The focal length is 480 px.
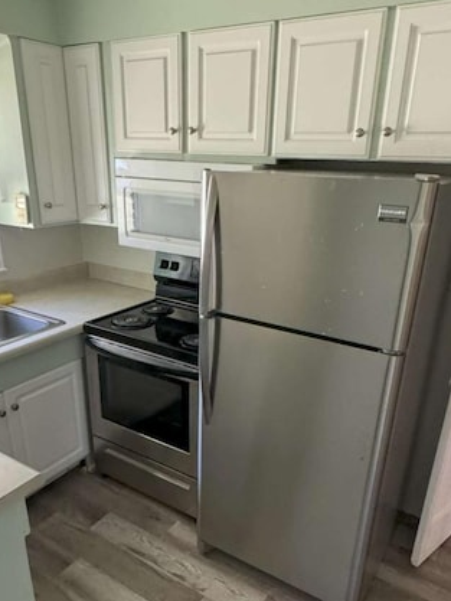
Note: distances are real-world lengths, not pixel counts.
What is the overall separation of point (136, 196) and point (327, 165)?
918mm

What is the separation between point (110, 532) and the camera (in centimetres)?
213

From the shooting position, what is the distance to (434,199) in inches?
55.4

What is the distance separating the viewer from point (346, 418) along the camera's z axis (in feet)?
5.21

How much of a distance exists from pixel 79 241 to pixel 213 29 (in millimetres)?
1518

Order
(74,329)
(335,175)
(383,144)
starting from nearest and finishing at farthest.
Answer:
1. (335,175)
2. (383,144)
3. (74,329)

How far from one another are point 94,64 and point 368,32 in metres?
1.33

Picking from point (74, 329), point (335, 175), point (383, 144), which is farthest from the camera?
point (74, 329)

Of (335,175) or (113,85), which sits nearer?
(335,175)

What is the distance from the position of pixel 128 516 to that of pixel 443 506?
1460mm

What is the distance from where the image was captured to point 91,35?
2.47m

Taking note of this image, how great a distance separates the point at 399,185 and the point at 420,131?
1.52 ft

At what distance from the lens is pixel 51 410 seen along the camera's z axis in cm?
224

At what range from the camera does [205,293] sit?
5.83 feet

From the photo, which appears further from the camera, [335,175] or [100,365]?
[100,365]

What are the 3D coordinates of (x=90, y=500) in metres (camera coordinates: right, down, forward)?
(-0.70, 1.04, 2.33)

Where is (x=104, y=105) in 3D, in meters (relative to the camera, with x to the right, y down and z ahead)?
(-0.60, -0.93, 2.50)

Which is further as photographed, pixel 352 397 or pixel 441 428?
pixel 441 428

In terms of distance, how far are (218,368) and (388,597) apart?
1.21m

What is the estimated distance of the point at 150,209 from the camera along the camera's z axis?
2.41 metres

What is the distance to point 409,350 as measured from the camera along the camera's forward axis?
61.9 inches

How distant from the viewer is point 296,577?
181 cm

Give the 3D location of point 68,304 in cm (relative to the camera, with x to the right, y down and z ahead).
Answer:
(-86, 5, 261)
